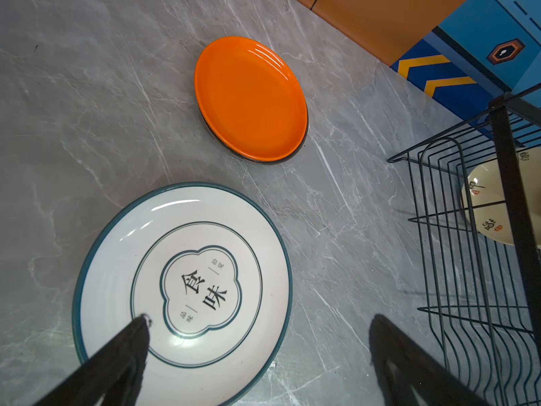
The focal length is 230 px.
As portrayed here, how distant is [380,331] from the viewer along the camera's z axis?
3.61 inches

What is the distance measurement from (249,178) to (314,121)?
0.143 m

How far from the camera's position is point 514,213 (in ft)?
0.776

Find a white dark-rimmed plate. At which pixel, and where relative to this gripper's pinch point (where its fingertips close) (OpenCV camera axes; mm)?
(186, 277), offset (-72, 14, 109)

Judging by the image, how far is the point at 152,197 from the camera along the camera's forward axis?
0.193 meters

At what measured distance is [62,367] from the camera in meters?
0.180

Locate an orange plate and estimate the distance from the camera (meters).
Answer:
[251, 98], 0.292 meters

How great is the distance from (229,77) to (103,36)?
14.2 cm

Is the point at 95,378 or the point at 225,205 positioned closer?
the point at 95,378

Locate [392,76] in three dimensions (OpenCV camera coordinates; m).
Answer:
(0.241, -0.236, 0.460)

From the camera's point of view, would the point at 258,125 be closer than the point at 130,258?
No

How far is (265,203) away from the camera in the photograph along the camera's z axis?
28.8 cm

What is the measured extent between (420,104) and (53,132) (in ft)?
1.973

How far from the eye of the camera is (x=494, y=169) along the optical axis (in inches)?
16.79

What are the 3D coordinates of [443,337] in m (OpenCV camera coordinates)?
(0.257, 0.188, 0.355)

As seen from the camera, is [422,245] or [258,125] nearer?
[258,125]

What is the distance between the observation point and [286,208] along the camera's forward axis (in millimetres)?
299

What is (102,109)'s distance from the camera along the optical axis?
22.8cm

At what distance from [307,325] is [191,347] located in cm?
14.0
